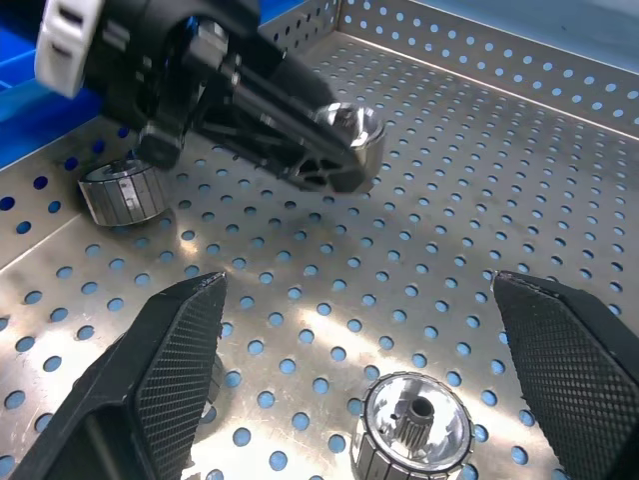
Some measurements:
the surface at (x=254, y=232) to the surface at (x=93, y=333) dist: 3 inches
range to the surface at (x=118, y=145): 8 inches
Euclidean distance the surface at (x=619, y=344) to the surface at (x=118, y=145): 9 inches
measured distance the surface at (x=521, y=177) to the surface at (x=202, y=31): 9 inches
